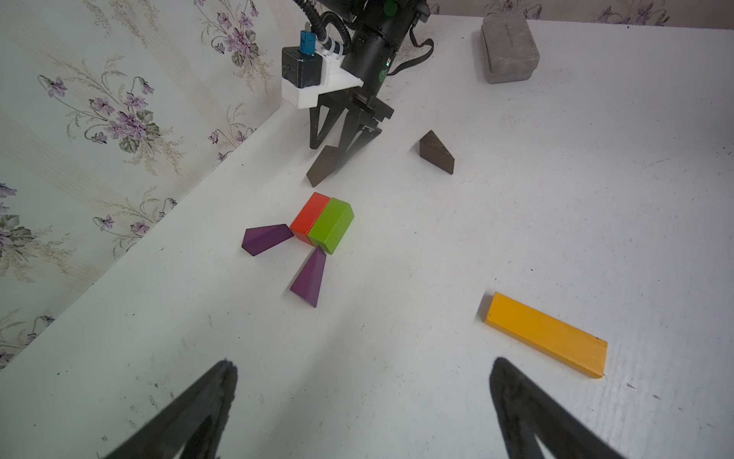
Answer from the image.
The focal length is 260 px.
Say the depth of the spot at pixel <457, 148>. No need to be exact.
The spot at pixel <457, 148> sits about 15 in away.
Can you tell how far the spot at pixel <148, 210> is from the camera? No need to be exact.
I'd estimate 18 in.
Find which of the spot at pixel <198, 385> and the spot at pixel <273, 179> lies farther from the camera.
The spot at pixel <273, 179> is deeper.
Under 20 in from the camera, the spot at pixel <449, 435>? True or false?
true
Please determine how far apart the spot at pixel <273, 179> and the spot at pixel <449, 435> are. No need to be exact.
They're about 15 in apart.
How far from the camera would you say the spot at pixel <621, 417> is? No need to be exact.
I'd say 8 in.
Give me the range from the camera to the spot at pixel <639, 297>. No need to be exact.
9 in, roughly.
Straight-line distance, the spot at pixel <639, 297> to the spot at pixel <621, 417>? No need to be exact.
Roughly 4 in.
